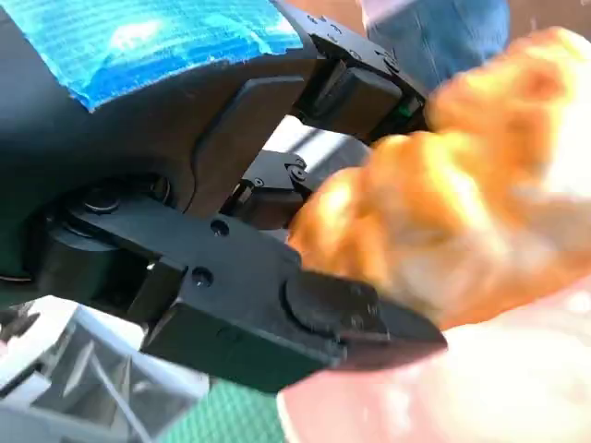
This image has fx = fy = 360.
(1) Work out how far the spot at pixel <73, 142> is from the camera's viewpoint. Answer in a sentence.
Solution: I'd estimate 5.3 cm.
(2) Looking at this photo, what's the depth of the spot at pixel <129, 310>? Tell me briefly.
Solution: Somewhere near 6.6 cm.
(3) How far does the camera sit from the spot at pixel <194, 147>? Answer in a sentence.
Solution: I'd say 6.8 cm.
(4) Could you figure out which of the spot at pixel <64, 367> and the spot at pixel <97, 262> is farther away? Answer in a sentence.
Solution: I'd go with the spot at pixel <64, 367>.
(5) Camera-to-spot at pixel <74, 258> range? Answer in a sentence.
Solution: Its depth is about 5.8 cm.
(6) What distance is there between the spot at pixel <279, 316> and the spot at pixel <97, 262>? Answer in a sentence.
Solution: That's roughly 3.3 cm.
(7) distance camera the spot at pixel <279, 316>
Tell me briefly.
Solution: 6.7 cm.
